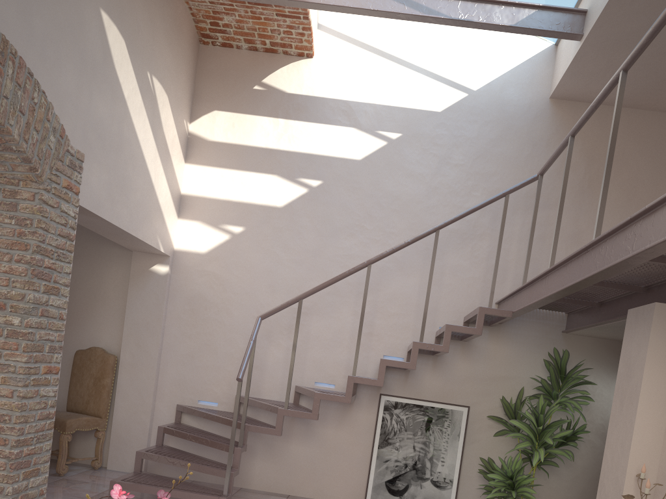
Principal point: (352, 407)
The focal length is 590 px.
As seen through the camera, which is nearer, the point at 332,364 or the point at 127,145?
the point at 127,145

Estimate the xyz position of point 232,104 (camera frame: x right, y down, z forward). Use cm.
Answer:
(-120, -302, 590)

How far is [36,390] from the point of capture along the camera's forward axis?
154 inches

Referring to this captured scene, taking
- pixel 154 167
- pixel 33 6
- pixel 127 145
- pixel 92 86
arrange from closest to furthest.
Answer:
1. pixel 33 6
2. pixel 92 86
3. pixel 127 145
4. pixel 154 167

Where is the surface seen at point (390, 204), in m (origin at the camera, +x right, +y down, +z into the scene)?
(0.37, -2.01, 5.87)

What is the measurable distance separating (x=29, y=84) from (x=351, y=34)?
353 centimetres

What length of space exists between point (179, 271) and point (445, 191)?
9.17 feet

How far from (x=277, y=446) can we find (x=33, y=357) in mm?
2670

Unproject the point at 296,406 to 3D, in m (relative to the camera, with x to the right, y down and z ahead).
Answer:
(-0.54, 0.00, 5.65)

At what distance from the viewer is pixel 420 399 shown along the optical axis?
5848 millimetres

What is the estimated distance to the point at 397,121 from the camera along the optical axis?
583 cm

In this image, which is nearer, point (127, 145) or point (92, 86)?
point (92, 86)

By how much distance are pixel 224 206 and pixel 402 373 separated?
2.48 meters

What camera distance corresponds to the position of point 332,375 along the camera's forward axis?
19.6 ft

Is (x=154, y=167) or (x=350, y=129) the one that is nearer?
(x=154, y=167)

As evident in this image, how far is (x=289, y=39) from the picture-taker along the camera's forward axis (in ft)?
18.6

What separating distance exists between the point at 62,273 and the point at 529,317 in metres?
4.17

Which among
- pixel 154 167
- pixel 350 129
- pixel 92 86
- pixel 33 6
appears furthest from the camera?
pixel 350 129

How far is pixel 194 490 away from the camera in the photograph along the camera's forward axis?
479 centimetres

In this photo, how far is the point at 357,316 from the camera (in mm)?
5947

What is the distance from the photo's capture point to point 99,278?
6.05m

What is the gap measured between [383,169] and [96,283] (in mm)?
3137

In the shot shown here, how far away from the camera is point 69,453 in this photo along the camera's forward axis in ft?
20.2
